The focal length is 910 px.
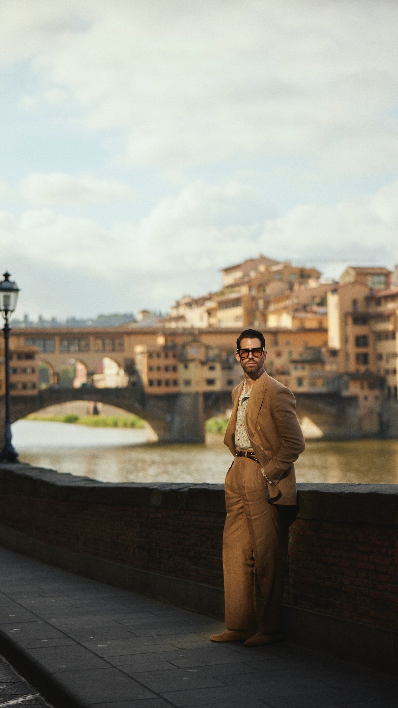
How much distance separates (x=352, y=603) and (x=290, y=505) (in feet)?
1.67

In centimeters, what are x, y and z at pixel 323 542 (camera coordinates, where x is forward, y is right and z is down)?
(413, 57, 85)

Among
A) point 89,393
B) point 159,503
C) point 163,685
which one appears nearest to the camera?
point 163,685

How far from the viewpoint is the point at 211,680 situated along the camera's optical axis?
12.0 ft

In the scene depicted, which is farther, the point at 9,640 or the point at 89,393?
the point at 89,393

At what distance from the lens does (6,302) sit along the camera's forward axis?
1122 cm

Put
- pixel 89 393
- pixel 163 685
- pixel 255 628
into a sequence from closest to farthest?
pixel 163 685 < pixel 255 628 < pixel 89 393

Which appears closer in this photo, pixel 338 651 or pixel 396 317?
pixel 338 651

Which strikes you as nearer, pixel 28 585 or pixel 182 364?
pixel 28 585

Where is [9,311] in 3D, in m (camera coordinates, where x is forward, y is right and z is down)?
(11.25, -2.34, -0.53)

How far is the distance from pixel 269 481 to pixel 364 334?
5681 centimetres

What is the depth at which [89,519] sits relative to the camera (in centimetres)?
681

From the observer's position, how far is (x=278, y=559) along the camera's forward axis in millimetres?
4191

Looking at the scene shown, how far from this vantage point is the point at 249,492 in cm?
415

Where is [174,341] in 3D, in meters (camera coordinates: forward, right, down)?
(61.31, -1.63, -0.85)

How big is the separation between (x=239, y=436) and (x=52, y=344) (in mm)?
59677

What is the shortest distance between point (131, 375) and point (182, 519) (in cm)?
5555

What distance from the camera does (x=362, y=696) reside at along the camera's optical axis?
3387 millimetres

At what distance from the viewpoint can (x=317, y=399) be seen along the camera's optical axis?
5906 centimetres

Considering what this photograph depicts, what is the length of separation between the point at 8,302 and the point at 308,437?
5042cm

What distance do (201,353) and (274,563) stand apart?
55678 mm

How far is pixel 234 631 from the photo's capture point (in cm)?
431

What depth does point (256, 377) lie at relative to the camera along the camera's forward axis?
4.32 meters
